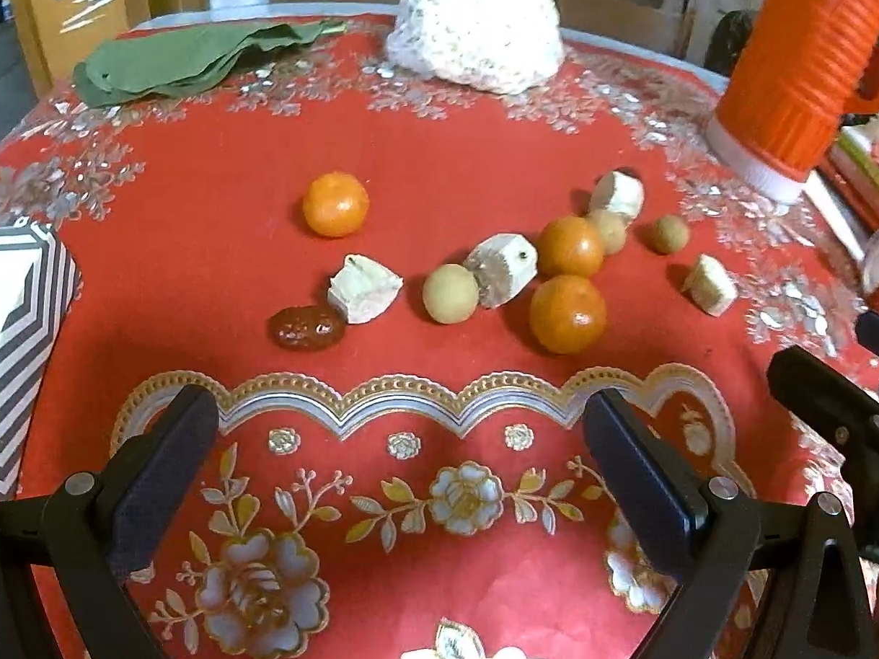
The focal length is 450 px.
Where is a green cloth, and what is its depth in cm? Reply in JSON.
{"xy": [179, 63], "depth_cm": 32.4}
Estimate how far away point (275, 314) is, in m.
0.179
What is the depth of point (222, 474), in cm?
14.3
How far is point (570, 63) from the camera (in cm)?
42.7
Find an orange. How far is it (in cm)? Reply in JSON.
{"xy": [334, 203], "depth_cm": 20.8}
